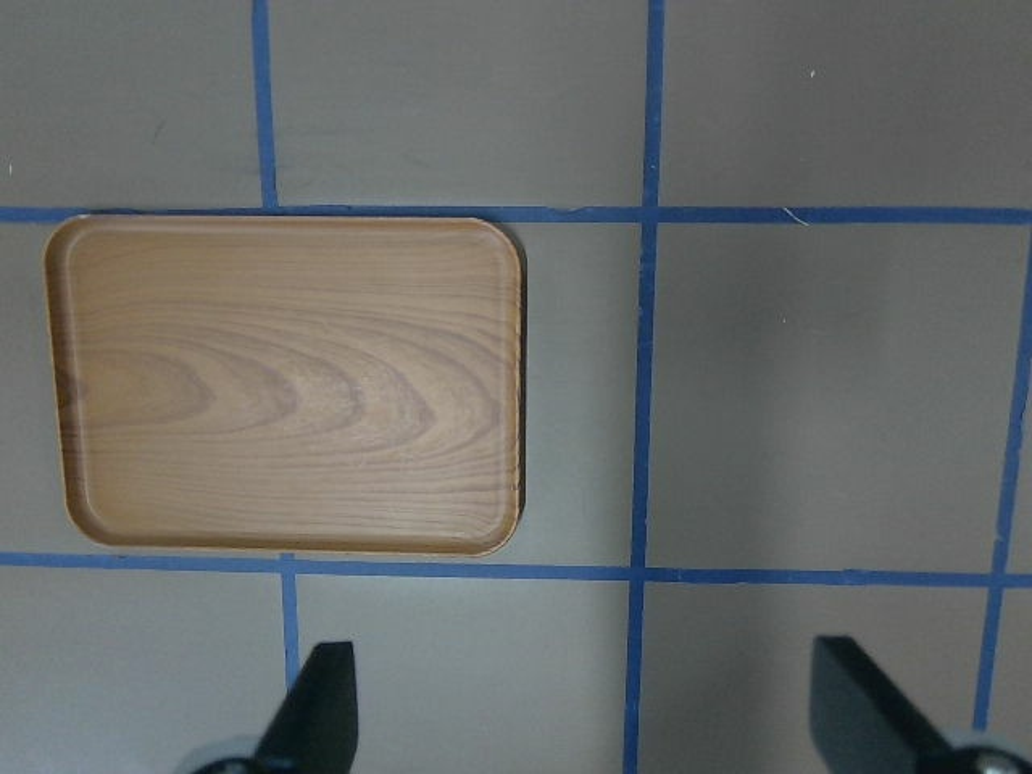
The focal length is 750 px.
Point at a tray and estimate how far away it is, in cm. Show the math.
Pixel: (281, 382)
Edge pixels: (57, 383), (520, 386)
Size in pixels = √((520 - 57)² + (386 - 383)²) = 463 px
Physical size ≈ 30.7 cm
Depth = focal length · physical size / size in pixels = 750 · 30.7 / 463 = 49.7 cm
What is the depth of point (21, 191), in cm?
48.3
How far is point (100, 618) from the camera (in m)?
0.531
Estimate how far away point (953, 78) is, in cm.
45.1
